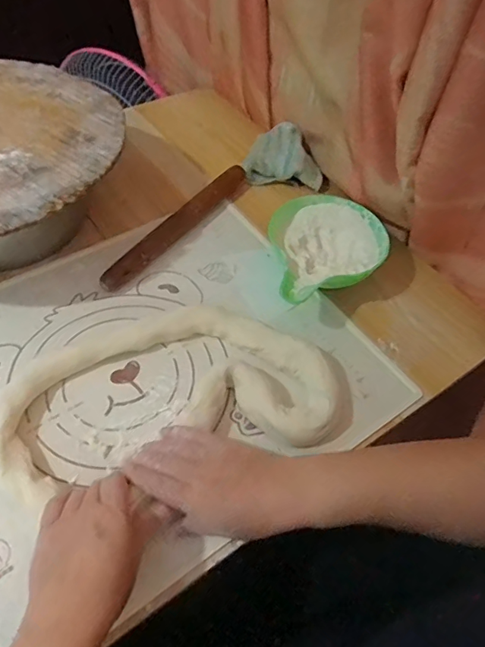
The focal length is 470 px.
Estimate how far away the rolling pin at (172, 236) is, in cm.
64.3
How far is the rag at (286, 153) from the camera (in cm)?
73.3
